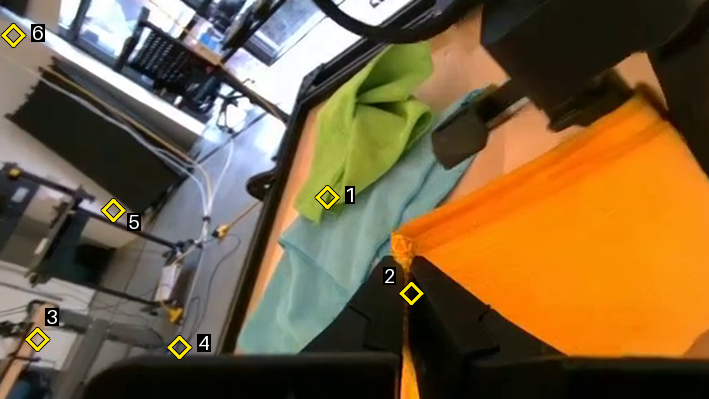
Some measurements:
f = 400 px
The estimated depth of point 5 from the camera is 474cm.
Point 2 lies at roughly 9cm from the camera.
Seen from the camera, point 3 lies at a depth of 265cm.
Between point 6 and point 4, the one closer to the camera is point 4.
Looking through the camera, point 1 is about 48cm away.
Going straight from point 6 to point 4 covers 359cm.
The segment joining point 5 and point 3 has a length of 235cm.
